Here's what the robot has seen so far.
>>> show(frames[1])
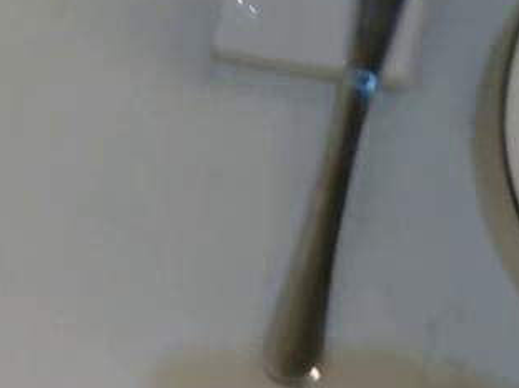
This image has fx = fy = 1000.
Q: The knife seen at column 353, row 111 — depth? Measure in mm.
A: around 373 millimetres
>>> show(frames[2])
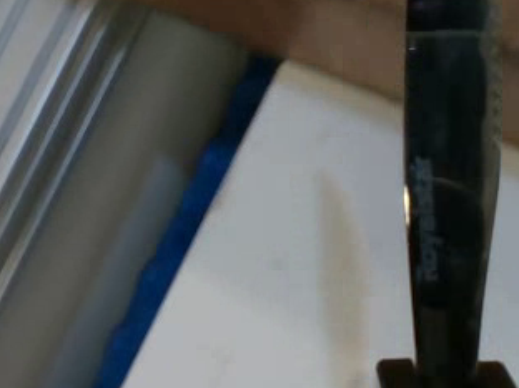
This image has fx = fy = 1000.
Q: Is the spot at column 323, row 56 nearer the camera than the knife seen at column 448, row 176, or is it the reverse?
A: the knife seen at column 448, row 176
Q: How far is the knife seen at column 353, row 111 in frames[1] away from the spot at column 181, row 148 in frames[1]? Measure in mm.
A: around 69 millimetres
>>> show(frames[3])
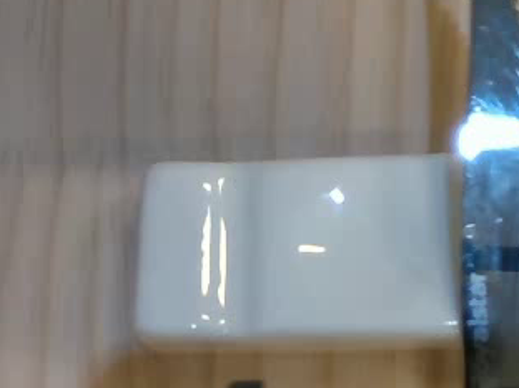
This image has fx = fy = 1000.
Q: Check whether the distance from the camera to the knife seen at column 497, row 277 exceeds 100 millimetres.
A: yes
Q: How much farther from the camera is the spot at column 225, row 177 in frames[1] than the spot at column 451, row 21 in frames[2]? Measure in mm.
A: 226 millimetres
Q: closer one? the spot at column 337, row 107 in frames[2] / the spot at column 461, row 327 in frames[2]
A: the spot at column 461, row 327 in frames[2]
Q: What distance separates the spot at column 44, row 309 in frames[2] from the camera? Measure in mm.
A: around 670 millimetres
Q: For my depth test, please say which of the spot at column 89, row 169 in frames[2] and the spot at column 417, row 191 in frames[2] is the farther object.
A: the spot at column 89, row 169 in frames[2]
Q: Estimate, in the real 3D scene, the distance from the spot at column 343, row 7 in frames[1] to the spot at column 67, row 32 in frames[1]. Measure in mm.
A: around 115 millimetres
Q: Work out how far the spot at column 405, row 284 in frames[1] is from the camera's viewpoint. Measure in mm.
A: around 365 millimetres
